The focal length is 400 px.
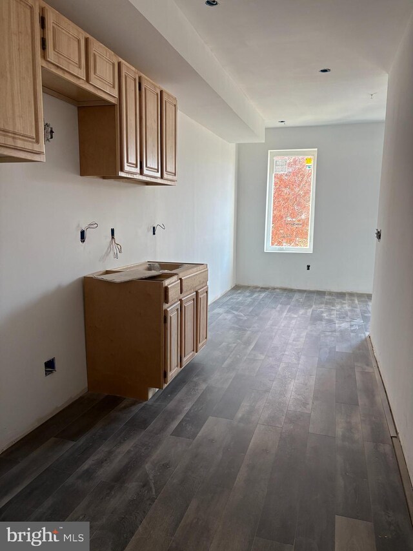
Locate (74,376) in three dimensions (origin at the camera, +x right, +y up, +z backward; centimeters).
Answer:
(-100, -76, -300)

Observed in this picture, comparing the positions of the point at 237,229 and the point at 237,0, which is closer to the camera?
the point at 237,0

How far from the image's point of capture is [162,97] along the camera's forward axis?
11.0 ft

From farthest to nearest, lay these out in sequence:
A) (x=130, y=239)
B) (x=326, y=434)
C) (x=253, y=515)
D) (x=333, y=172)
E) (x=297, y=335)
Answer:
(x=333, y=172), (x=297, y=335), (x=130, y=239), (x=326, y=434), (x=253, y=515)

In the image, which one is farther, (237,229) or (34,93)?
(237,229)

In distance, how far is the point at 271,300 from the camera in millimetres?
6547

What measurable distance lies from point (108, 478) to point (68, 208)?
1762 millimetres

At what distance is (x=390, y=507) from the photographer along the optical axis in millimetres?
1945

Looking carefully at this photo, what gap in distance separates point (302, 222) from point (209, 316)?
294cm

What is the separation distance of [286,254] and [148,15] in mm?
5488

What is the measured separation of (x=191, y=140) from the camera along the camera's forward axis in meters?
5.08

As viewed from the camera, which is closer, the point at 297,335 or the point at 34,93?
the point at 34,93

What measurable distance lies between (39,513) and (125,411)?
1.03 m

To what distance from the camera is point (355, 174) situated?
22.3 ft

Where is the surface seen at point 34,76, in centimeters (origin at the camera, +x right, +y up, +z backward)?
(-84, 97, -194)

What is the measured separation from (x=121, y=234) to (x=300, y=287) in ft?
15.4

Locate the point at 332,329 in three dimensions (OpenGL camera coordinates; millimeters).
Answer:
(1566, -668, -4969)

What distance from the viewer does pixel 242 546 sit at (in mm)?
1702

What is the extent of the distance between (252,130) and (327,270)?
117 inches

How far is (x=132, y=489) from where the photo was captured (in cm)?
204

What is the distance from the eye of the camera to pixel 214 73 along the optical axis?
148 inches

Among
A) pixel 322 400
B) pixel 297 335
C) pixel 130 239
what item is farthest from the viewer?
pixel 297 335

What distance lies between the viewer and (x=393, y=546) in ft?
5.62
